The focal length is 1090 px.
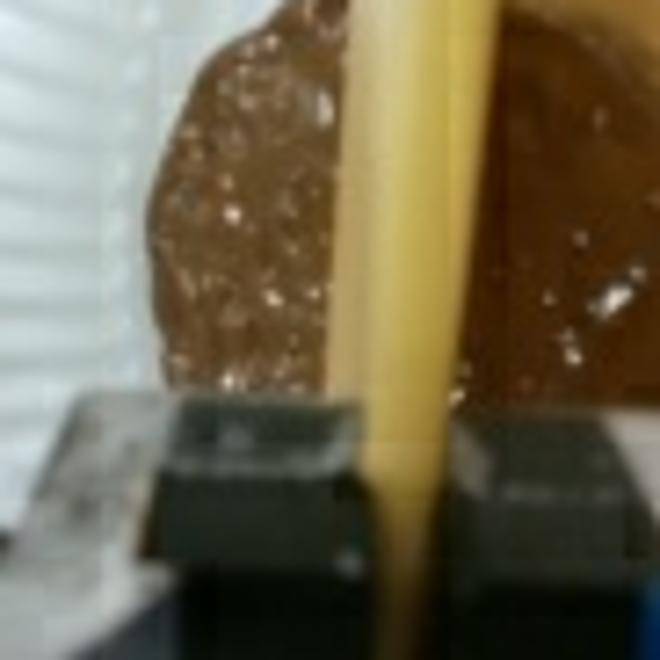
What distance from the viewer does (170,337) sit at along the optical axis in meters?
0.136

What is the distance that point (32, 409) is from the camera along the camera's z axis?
167mm

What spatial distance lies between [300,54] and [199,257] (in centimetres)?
2.8

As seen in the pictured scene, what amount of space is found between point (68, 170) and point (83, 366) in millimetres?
29

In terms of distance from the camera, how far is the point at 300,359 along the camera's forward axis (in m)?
0.126

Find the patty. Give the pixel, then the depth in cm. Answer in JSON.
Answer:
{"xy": [250, 228], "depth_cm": 12.5}

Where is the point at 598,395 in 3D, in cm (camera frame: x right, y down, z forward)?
(2.6, 0.6, 10.6)

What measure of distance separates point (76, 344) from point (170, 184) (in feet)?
0.139

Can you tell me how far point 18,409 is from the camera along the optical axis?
0.167 m

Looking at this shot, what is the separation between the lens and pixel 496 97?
10.4 cm

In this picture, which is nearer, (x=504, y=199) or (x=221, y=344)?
(x=504, y=199)

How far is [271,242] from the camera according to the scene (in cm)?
12.4

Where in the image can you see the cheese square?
(409, 134)

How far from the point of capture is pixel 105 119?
0.495ft

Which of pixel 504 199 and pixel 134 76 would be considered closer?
pixel 504 199

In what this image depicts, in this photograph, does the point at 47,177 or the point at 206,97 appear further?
the point at 47,177

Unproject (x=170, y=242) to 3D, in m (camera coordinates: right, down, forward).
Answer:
(-0.019, -0.010, 0.132)

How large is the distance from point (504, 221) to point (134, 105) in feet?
0.211

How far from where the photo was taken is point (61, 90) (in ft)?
0.493
